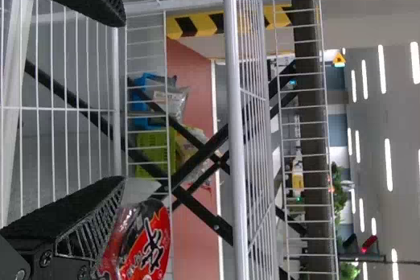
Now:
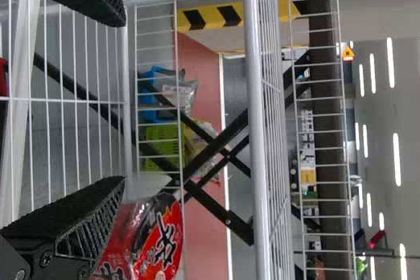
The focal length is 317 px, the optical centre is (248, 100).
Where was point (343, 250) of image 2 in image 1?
[326, 254]
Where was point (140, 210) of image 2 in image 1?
[127, 215]
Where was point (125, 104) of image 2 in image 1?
[115, 111]
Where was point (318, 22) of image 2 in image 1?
[302, 33]
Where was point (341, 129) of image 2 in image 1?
[324, 137]
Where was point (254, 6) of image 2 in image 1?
[234, 23]
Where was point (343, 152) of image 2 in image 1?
[325, 159]
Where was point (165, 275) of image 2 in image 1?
[152, 279]
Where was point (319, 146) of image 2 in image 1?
[305, 153]
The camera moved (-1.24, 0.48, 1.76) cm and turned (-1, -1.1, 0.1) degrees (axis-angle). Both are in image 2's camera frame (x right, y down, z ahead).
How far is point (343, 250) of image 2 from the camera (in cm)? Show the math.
Same point in image 1: (326, 254)
Lens distortion: small
Corrected for the turn = (326, 254) rotated by (1, 1.1, -0.1) degrees = (332, 248)
Disparity in x = 332 - 343 = -11 px
Pixels from centre = 332 - 248 = 84 px
Depth = (focal length × move right - pixels from centre × move ahead) / disparity = (317 × (-1.24) - 84 × 1.76) / (-11) = (-393.08 - 147.84) / (-11) = -540.92 / (-11) = 49.2 cm
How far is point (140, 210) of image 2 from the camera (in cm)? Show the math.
Same point in image 1: (127, 215)
Lens distortion: small
Corrected for the turn = (127, 215) rotated by (1, 1.1, -0.1) degrees = (135, 208)
Disparity in x = 135 - 140 = -5 px, too small to triangulate
Estimated depth ≈ 39.9 cm
